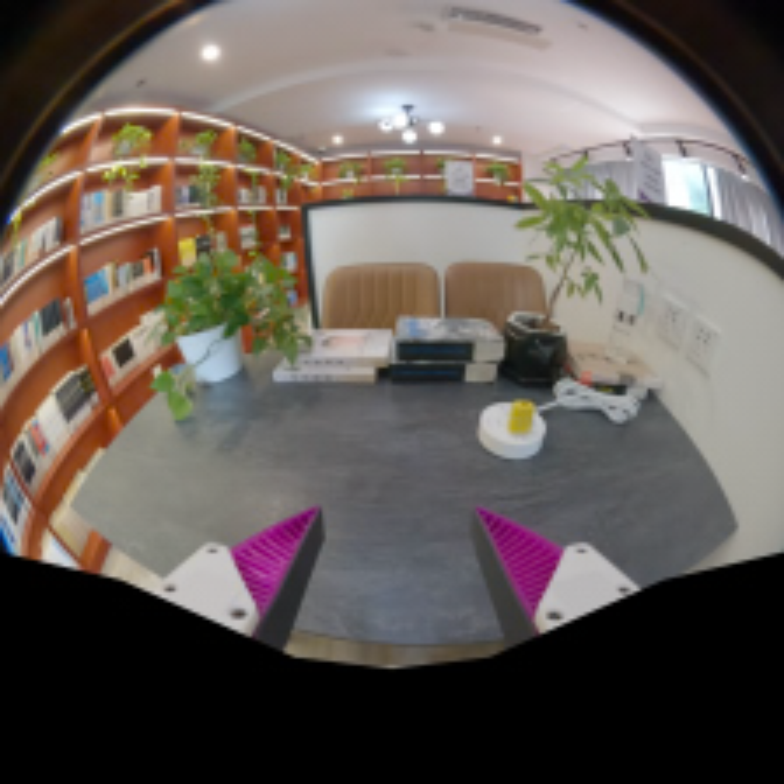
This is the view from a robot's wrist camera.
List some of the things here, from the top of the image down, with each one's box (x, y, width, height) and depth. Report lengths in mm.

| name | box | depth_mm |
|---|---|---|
| green potted plant | [504, 158, 144, 224] | 433 |
| green potted plant | [385, 158, 21, 34] | 3797 |
| green potted plant | [486, 161, 25, 25] | 3590 |
| green potted plant | [150, 248, 162, 172] | 505 |
| brown leather chair | [322, 262, 119, 67] | 1039 |
| brown leather chair | [444, 262, 102, 70] | 1045 |
| black plant pot | [500, 312, 67, 73] | 519 |
| book | [396, 315, 108, 49] | 540 |
| white plant pot | [178, 326, 64, 56] | 588 |
| book | [567, 340, 95, 48] | 539 |
| book | [273, 360, 105, 22] | 592 |
| white cable | [539, 378, 101, 46] | 498 |
| yellow block | [508, 399, 28, 35] | 382 |
| white round base | [480, 402, 66, 56] | 397 |

